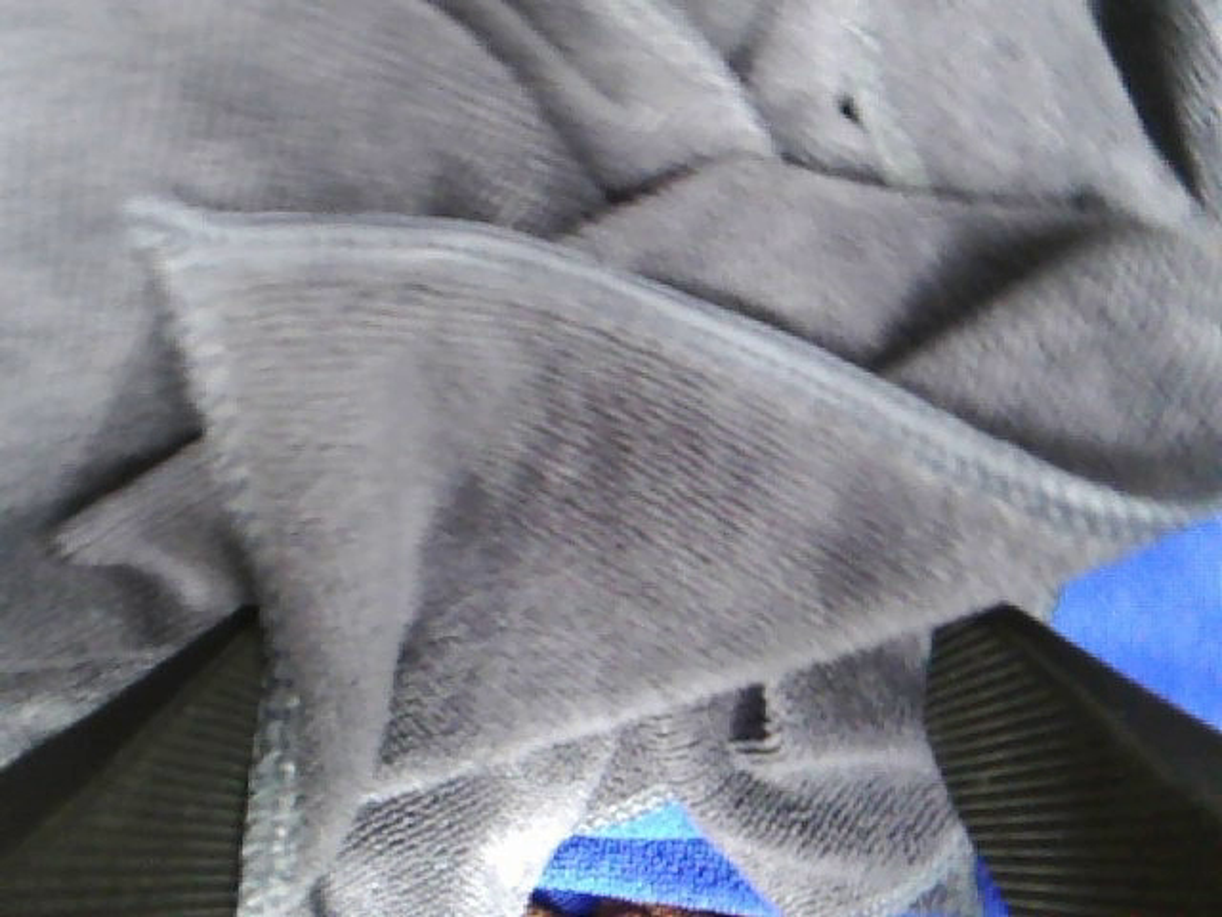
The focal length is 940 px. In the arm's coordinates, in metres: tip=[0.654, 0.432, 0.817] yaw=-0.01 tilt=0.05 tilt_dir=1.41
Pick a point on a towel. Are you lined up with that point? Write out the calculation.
Towel: pixel (573, 478)
Going straight down, the gripper lands at: (606, 665)
Offset right in the image: about -0.004 m
Offset up in the image: about 0.028 m
Image right, in the arm's axes = (cos(yaw), sin(yaw)) = (cos(-0.01), sin(-0.01)) = (1.000, -0.010)
Image up, in the arm's axes = (-sin(yaw), cos(yaw)) = (0.010, 1.000)
Move = offset right * image right + offset up * image up = -0.004 * (1.000, -0.010) + 0.028 * (0.010, 1.000) = (-0.004, 0.028) m
New position = tip + move = (0.654, 0.432) + (-0.004, 0.028) = (0.650, 0.460) m
Distance to move = sqrt((-0.004)^2 + 0.028^2) = 0.028 m
Lined up (within 0.02 m)? 0.028 >= 0.02, so no
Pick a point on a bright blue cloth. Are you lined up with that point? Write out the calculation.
Bright blue cloth: pixel (1146, 610)
Going straight down, the gripper lands at: (606, 665)
Offset right in the image: about 0.085 m
Offset up in the image: about -0.005 m, ignoring height (the point only appears above the landing spot because of the viewpoint)
Image right, in the arm's axes = (cos(yaw), sin(yaw)) = (cos(-0.01), sin(-0.01)) = (1.000, -0.010)
Image up, in the arm's axes = (-sin(yaw), cos(yaw)) = (0.010, 1.000)
Move = offset right * image right + offset up * image up = 0.085 * (1.000, -0.010) + (-0.005) * (0.010, 1.000) = (0.085, -0.006) m
New position = tip + move = (0.654, 0.432) + (0.085, -0.006) = (0.739, 0.426) m
Distance to move = sqrt(0.085^2 + (-0.006)^2) = 0.085 m
Lined up (within 0.02 m)? 0.085 >= 0.02, so no
